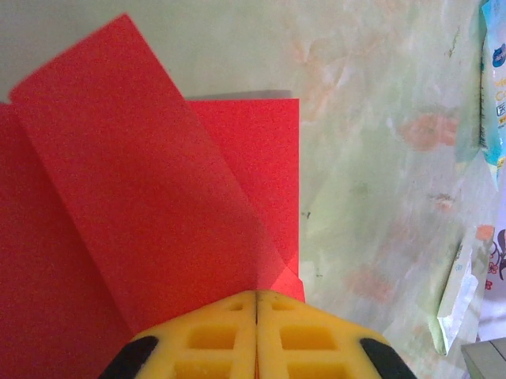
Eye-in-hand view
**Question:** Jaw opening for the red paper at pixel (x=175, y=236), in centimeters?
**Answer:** 3.5cm

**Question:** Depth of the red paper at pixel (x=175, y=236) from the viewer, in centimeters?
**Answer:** 7.2cm

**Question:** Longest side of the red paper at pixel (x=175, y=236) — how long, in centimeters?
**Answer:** 6.3cm

